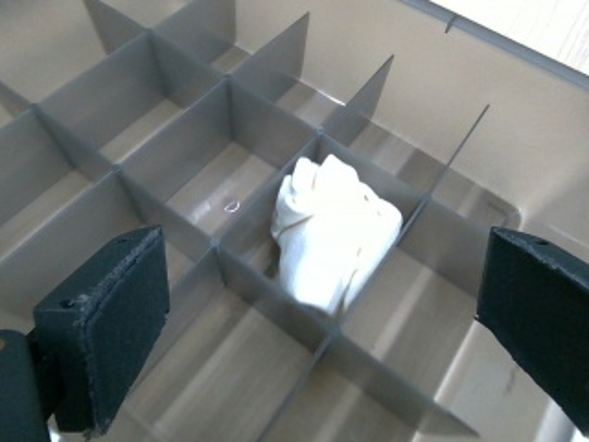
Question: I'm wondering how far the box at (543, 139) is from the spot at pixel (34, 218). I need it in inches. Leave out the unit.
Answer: 10.8

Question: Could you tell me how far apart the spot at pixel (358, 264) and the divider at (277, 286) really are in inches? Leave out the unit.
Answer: 1.4

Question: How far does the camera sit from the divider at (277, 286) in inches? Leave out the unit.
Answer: 6.2

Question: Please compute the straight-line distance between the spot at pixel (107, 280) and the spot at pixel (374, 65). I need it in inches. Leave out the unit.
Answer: 8.3

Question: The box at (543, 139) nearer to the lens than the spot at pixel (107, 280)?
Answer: No

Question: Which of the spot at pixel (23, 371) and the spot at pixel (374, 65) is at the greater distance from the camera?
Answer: spot at pixel (374, 65)

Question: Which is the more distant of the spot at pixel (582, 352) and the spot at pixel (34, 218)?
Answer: spot at pixel (34, 218)

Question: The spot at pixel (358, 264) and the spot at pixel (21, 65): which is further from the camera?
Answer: spot at pixel (21, 65)

